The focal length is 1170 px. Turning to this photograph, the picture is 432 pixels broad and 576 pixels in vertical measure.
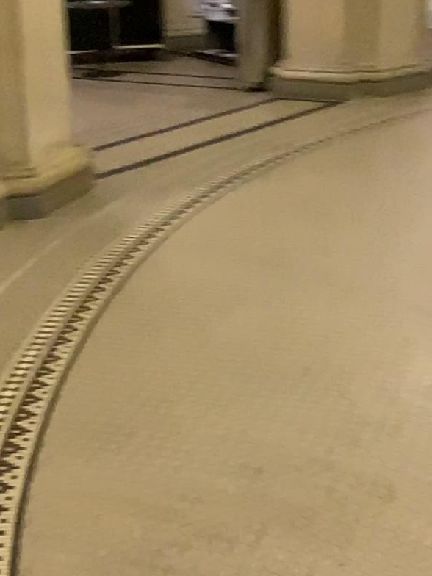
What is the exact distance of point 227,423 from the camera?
12.1ft

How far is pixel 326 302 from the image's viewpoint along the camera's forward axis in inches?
187

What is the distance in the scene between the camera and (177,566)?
2.89 meters

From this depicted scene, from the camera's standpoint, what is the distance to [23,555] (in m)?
2.95

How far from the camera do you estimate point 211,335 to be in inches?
174

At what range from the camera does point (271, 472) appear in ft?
11.0
